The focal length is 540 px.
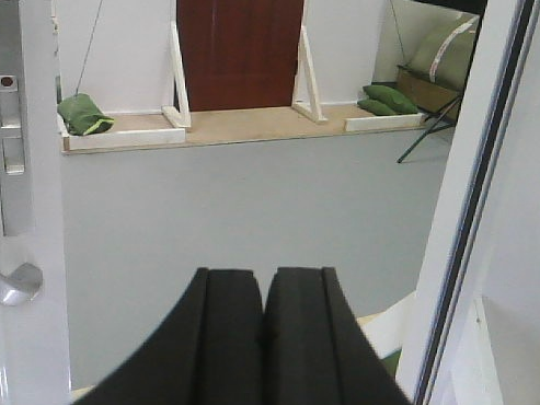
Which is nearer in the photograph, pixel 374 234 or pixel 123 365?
pixel 123 365

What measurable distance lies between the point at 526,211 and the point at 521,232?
1.30 inches

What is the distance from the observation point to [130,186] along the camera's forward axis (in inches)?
98.22

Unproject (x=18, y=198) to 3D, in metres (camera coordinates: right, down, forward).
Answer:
(-0.222, -0.004, 0.481)

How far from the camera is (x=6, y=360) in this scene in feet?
1.825

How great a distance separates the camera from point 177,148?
9.677 ft

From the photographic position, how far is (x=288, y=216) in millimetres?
2347

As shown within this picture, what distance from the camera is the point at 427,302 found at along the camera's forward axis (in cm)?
85.3

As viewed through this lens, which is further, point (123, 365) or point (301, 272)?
point (301, 272)

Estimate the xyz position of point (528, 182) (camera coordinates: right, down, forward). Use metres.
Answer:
(0.373, -0.030, 0.789)

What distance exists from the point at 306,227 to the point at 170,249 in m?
0.578

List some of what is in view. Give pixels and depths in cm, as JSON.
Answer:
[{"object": "lock plate", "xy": [7, 115], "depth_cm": 45.4}]

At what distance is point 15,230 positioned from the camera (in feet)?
1.628

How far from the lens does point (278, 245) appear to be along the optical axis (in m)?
2.121

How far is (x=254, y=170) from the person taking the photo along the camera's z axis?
2766mm

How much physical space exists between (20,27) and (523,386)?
973 millimetres

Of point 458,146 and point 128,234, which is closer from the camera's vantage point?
point 458,146
